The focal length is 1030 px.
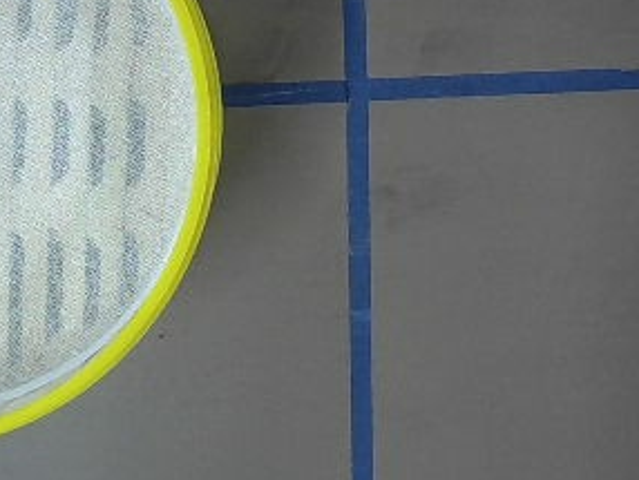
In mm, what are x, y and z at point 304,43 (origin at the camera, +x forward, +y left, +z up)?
(453, 6, 87)

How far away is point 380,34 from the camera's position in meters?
0.456

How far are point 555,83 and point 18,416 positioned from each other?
0.895 ft

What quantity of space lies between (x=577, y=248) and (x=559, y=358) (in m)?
0.053

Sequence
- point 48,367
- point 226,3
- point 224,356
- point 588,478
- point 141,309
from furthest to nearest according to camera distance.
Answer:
point 588,478
point 224,356
point 226,3
point 48,367
point 141,309

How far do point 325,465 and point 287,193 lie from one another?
0.131 m

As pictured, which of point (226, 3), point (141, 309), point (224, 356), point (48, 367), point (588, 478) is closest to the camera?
point (141, 309)

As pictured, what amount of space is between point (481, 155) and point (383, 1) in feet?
0.271

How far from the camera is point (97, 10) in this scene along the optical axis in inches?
14.03

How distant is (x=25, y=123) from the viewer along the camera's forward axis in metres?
0.364

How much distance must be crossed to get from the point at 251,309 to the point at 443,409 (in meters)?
0.103

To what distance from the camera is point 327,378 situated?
0.487 metres

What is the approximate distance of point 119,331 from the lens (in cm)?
35.5

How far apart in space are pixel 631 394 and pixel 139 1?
0.300 meters

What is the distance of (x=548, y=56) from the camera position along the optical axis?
1.529ft

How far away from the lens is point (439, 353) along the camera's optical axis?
0.490 m

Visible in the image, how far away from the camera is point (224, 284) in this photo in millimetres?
472

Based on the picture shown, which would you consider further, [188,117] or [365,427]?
[365,427]

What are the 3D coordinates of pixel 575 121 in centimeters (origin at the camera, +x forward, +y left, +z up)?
(47.3, -11.5, 5.4)

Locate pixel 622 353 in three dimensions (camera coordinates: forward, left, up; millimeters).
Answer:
(499, -141, -53)

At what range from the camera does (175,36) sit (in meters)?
0.358

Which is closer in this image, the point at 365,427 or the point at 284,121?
the point at 284,121

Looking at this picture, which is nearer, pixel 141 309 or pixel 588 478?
pixel 141 309
